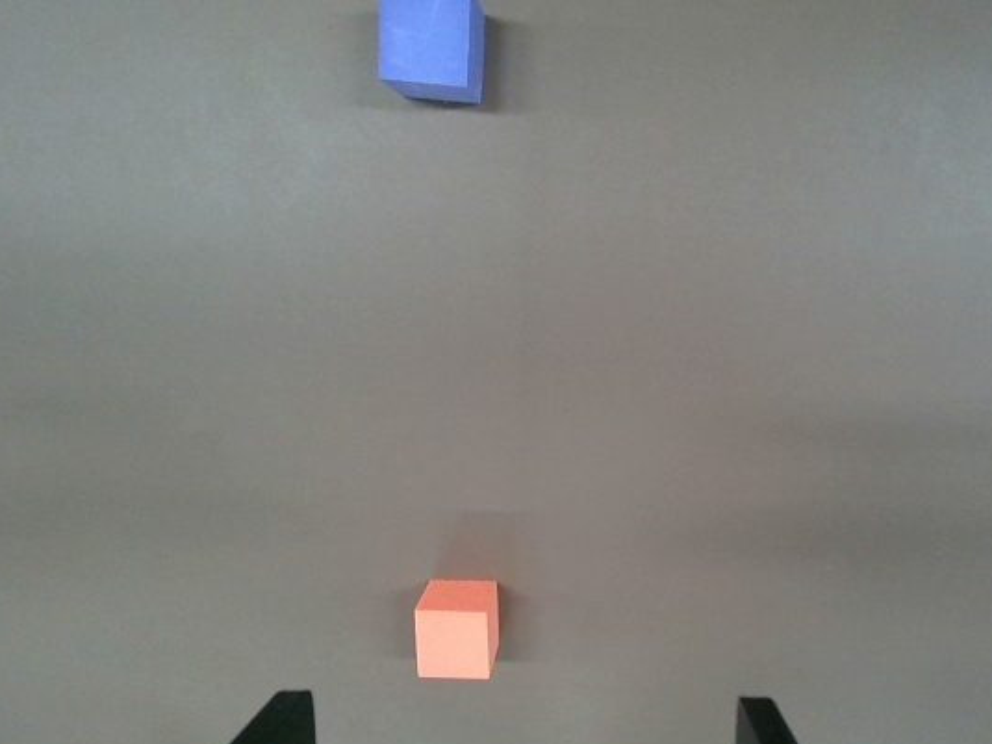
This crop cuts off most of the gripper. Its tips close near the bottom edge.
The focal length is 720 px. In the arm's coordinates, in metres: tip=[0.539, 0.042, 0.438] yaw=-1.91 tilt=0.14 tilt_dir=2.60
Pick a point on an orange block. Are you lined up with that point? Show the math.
Orange block: at (457, 616)
Going straight down, the gripper lands at: (575, 386)
Offset right in the image: about -0.098 m
Offset up in the image: about -0.179 m
Image right, in the arm's axes = (cos(yaw), sin(yaw)) = (cos(-1.91), sin(-1.91)) = (-0.333, -0.943)
Image up, in the arm's axes = (-sin(yaw), cos(yaw)) = (0.943, -0.333)
Move = offset right * image right + offset up * image up = -0.098 * (-0.333, -0.943) + (-0.179) * (0.943, -0.333) = (-0.136, 0.152) m
Target = tip + move = (0.539, 0.042) + (-0.136, 0.152) = (0.403, 0.194) m
Distance to move = sqrt((-0.136)^2 + 0.152^2) = 0.204 m
Lined up (within 0.02 m)? 0.204 >= 0.02, so no
